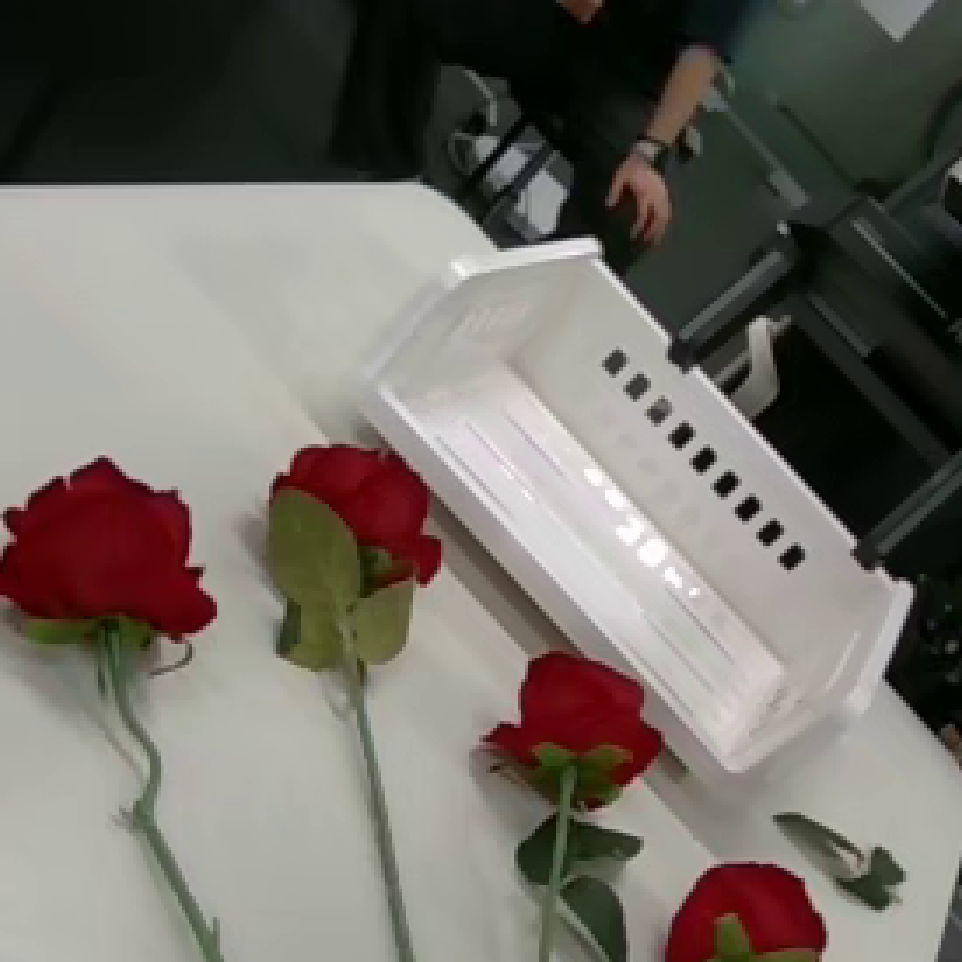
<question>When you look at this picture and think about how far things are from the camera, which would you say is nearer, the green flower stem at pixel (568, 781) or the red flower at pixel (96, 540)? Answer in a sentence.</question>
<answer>Comparing the green flower stem at pixel (568, 781) and the red flower at pixel (96, 540), the smaller distance from the camera belongs to the red flower.</answer>
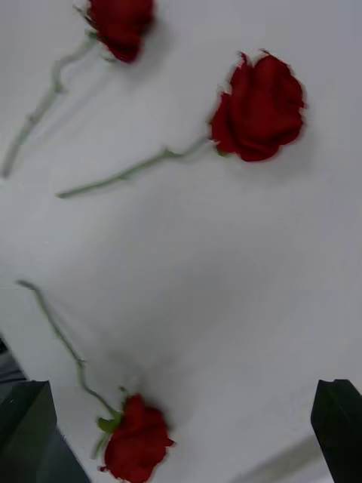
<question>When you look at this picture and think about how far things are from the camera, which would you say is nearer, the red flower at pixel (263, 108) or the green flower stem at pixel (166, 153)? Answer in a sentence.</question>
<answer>Comparing the red flower at pixel (263, 108) and the green flower stem at pixel (166, 153), the smaller distance from the camera belongs to the red flower.</answer>
